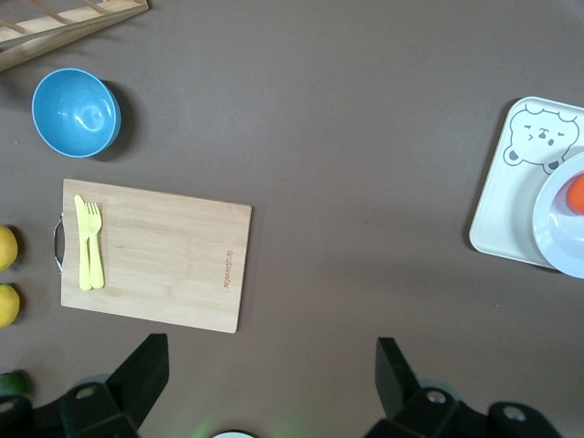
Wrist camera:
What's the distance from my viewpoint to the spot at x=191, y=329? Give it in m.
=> 0.663 m.
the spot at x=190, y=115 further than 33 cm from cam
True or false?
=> True.
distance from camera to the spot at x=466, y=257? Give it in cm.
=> 62.7 cm.
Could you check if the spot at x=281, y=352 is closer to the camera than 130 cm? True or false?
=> True.
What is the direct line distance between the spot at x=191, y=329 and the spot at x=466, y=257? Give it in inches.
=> 20.5 in.
